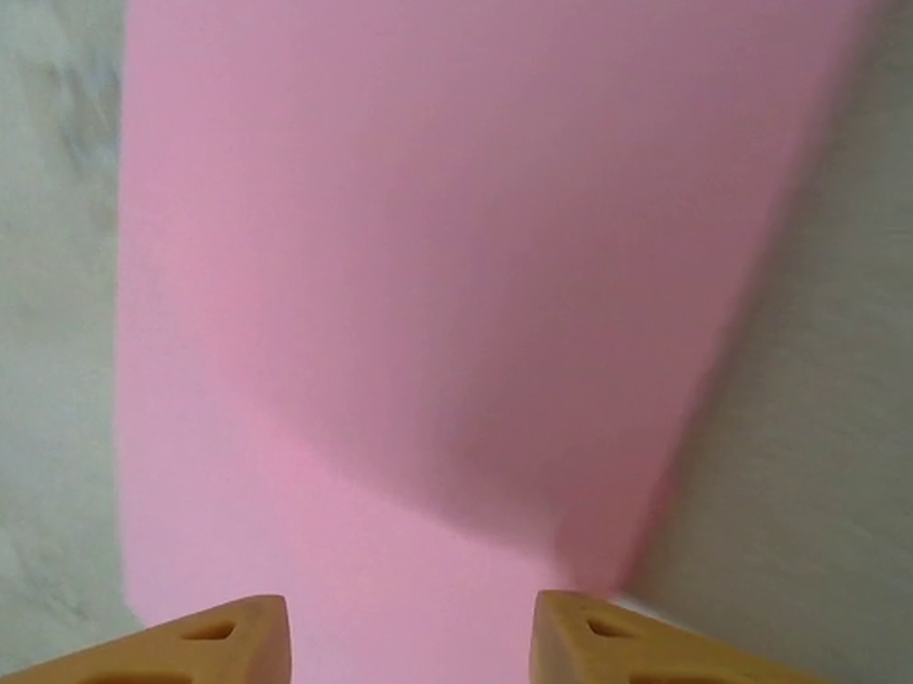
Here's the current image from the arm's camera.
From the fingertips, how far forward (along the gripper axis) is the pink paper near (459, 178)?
Approximately 1.0 inches.

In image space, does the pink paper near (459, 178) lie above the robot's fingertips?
Yes.

